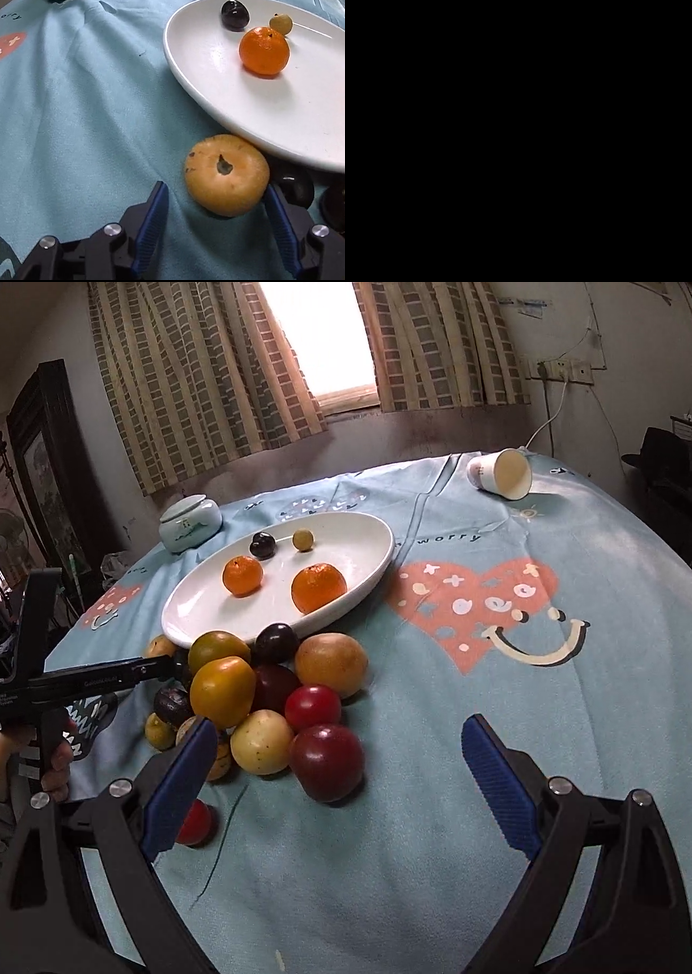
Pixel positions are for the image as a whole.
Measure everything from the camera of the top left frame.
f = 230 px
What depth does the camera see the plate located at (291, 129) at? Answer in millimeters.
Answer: 150 millimeters
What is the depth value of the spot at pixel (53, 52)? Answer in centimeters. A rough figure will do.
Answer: 20 centimeters
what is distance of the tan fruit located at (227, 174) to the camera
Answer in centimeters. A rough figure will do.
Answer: 11 centimeters
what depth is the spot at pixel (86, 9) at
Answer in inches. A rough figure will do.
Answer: 10 inches
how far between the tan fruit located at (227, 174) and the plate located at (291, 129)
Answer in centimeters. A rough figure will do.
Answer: 8 centimeters
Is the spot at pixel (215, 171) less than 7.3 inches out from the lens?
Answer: yep
